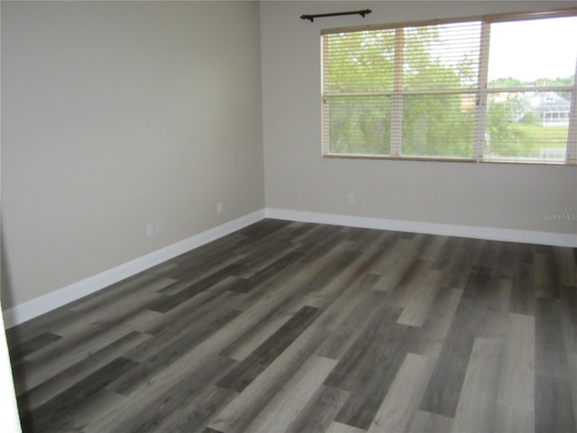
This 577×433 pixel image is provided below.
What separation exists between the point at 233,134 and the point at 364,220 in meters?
1.82

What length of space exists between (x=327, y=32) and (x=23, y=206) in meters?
3.67

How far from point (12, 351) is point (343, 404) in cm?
204

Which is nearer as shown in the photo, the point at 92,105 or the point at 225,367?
the point at 225,367

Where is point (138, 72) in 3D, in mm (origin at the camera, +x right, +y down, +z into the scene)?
(-1270, -1217, 4031)

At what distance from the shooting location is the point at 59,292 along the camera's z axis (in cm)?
352

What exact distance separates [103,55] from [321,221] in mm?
3128

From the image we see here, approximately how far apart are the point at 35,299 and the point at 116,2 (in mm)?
2350

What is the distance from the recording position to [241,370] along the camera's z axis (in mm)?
2639

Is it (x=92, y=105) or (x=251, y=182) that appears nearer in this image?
(x=92, y=105)

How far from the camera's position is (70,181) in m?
3.53

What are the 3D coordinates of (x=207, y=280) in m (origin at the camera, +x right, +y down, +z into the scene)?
(-0.68, 0.54, 3.99)

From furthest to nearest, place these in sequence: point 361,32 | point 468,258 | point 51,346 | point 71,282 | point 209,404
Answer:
point 361,32, point 468,258, point 71,282, point 51,346, point 209,404

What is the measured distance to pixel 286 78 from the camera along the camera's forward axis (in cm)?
569

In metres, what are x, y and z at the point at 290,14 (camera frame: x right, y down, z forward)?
(0.03, -2.32, 5.49)

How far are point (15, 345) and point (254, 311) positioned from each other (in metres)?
1.52

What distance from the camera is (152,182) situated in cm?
429

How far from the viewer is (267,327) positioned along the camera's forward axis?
3.14 m

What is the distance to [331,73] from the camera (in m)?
5.47

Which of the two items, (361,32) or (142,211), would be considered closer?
(142,211)

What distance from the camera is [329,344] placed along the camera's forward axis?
2914 millimetres

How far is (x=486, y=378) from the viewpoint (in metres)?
2.53

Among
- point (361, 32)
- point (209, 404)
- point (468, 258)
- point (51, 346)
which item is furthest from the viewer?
point (361, 32)
